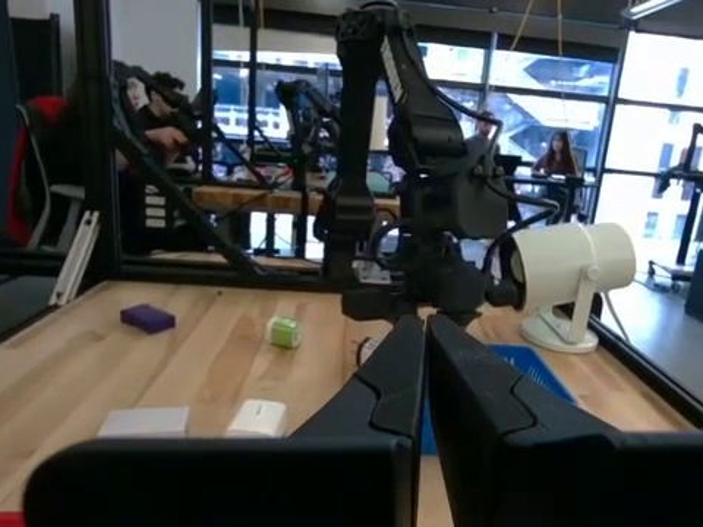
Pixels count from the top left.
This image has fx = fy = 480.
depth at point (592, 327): 66.4 cm.
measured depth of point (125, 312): 62.0 cm.
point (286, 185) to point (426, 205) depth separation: 144.5 cm.
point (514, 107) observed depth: 387.8 cm.
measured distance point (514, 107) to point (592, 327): 365.3 cm.
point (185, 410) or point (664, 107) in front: Point (185, 410).
